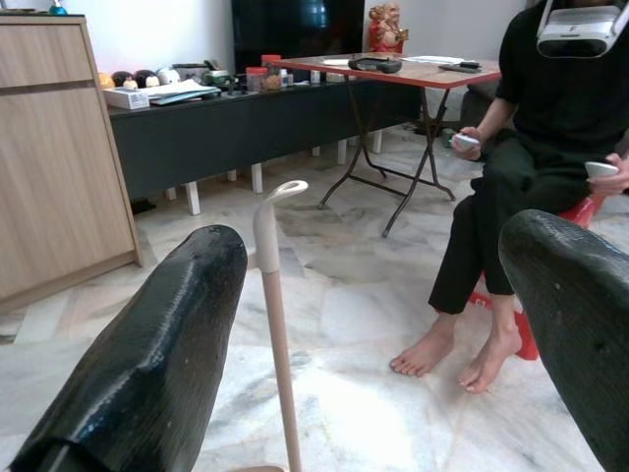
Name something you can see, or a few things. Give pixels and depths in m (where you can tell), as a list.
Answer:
- low dark sideboard [245, 127]
- barefoot person [551, 147]: 1.056 m

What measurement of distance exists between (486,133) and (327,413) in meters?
0.922

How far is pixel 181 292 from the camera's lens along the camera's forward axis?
0.223 feet

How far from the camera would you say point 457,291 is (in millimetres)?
1069

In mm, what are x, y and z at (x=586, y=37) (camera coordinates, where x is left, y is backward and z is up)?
(-609, -892, 434)

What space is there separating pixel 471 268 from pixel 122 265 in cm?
123.9

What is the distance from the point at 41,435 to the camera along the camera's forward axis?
0.205 feet

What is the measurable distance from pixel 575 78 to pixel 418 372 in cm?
86.7

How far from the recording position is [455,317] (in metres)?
1.130

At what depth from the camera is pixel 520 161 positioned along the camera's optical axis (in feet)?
3.330

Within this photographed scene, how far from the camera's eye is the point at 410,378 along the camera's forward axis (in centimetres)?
110.9

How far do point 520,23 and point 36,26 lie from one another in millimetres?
1290

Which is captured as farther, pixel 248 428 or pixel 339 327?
pixel 339 327

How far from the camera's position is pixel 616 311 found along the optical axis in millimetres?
65

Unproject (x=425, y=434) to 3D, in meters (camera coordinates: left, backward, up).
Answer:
(-0.268, -0.963, -0.496)

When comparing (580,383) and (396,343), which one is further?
(396,343)

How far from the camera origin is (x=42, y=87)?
112.8 centimetres

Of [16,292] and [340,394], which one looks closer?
[340,394]
